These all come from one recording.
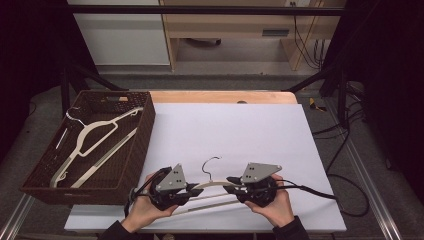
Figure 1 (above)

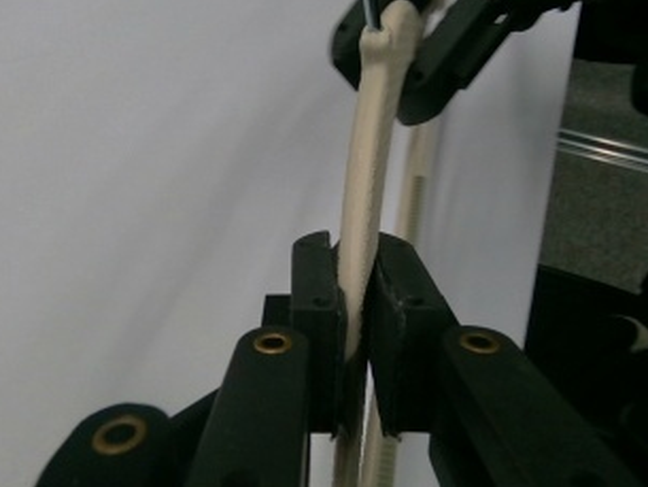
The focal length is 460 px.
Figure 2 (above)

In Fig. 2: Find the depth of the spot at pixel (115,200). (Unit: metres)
0.266 meters.
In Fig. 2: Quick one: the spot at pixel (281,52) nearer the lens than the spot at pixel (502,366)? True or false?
False.
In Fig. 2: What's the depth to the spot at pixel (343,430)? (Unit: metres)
0.088 meters.
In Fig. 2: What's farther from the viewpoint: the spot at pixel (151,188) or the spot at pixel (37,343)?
The spot at pixel (151,188).
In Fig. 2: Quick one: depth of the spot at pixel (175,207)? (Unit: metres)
0.264 meters.
